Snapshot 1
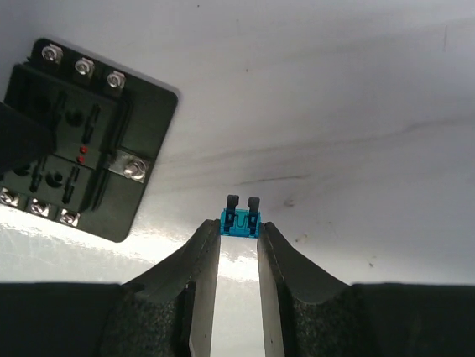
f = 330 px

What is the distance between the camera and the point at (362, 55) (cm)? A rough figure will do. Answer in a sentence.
The point at (362, 55) lies at roughly 17 cm from the camera.
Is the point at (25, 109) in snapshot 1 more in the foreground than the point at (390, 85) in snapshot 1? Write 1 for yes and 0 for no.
1
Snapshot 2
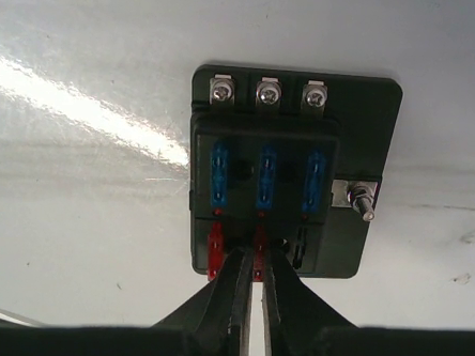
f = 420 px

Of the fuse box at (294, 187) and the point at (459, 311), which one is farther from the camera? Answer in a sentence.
Of the point at (459, 311) and the fuse box at (294, 187), the camera is farther from the point at (459, 311).
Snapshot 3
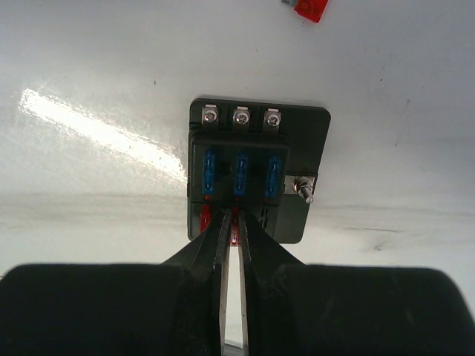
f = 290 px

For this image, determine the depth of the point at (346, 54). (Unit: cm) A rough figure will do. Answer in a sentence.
From the viewpoint of this photo, the point at (346, 54) is 14 cm away.
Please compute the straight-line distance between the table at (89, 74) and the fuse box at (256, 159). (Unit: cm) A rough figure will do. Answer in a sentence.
The estimated distance from the fuse box at (256, 159) to the table at (89, 74) is 9 cm.
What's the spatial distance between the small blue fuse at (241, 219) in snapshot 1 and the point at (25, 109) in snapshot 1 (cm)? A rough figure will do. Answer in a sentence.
Measured in 3D, the distance from the small blue fuse at (241, 219) in snapshot 1 to the point at (25, 109) in snapshot 1 is 11 cm.
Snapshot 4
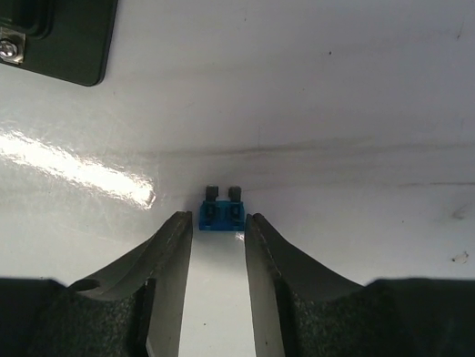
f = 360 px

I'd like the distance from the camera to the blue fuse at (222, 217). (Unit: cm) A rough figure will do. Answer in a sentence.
Along the camera's viewing axis, the blue fuse at (222, 217) is 15 cm out.
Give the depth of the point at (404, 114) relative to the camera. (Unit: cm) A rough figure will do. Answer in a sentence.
The z-distance from the camera to the point at (404, 114) is 14 cm.
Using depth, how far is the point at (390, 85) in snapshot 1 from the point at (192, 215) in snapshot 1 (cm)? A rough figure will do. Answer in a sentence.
Taking depth into account, the point at (390, 85) in snapshot 1 and the point at (192, 215) in snapshot 1 are 13 cm apart.
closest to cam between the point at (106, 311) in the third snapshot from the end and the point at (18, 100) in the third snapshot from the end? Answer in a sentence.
Weighing the point at (106, 311) in the third snapshot from the end against the point at (18, 100) in the third snapshot from the end for camera distance, the nearer is the point at (18, 100) in the third snapshot from the end.
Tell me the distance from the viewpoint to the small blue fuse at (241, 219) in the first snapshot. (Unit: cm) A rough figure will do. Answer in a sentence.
Looking through the camera, the small blue fuse at (241, 219) in the first snapshot is about 15 cm away.
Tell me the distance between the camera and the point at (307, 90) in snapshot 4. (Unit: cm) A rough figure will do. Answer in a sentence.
The distance between the lens and the point at (307, 90) in snapshot 4 is 14 cm.
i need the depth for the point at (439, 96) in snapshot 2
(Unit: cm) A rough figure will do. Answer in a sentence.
In camera coordinates, the point at (439, 96) in snapshot 2 has a depth of 14 cm.
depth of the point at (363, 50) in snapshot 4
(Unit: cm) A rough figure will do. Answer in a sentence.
The point at (363, 50) in snapshot 4 sits 13 cm from the camera.
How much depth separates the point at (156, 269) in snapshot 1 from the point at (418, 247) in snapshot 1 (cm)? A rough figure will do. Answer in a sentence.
Along the depth axis, the point at (418, 247) in snapshot 1 lies beyond the point at (156, 269) in snapshot 1 by 11 cm.
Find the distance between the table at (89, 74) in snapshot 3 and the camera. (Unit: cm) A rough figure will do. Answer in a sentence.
The picture puts the table at (89, 74) in snapshot 3 at a depth of 13 cm.
